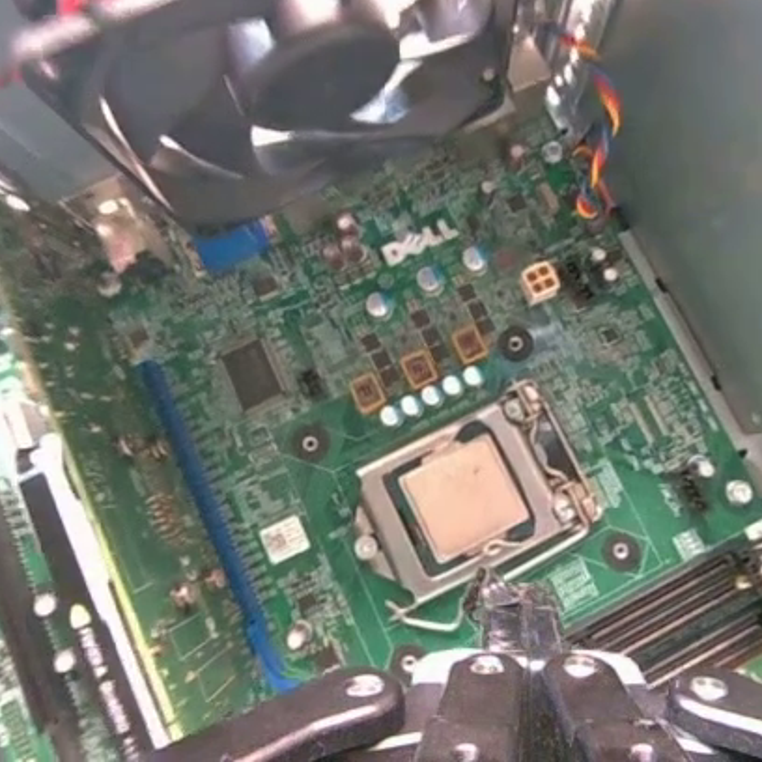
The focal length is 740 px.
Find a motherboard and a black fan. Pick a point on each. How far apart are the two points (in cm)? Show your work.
Motherboard: at (393, 389), depth: about 24.8 cm
Black fan: at (269, 75), depth: about 15.1 cm
Offset in the image plane: about 7.4 cm
Depth offset = 24.8 - 15.1 = 9.7 cm
Straight-line distance = sqrt(offset in the image plane^2 + depth offset^2) = sqrt(7.4^2 + 9.7^2) = 12.2 cm
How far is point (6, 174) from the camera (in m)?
0.192
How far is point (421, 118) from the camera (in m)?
0.206
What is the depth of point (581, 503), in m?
0.240
